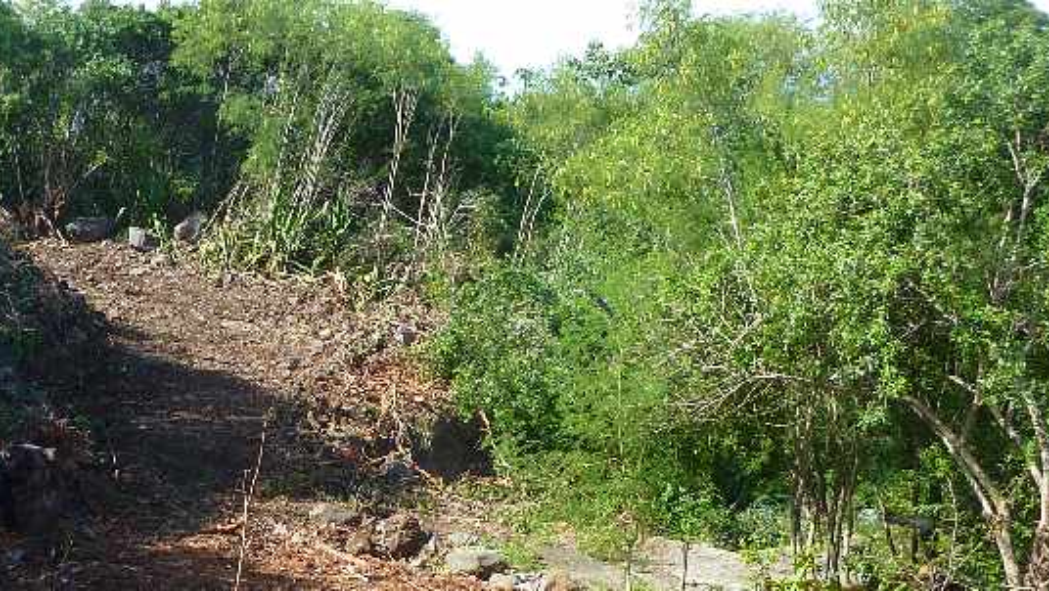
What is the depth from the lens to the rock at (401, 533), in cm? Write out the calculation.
Opposite edges: (373, 537), (431, 537)
Physical span across the view ≈ 35.2 cm
Apparent span = 431 - 373 = 58 px
Focal length ≈ 1430 px
Distance from the camera = focal length * physical span / apparent span = 1430 * 35.2 / 58 = 867.9 cm
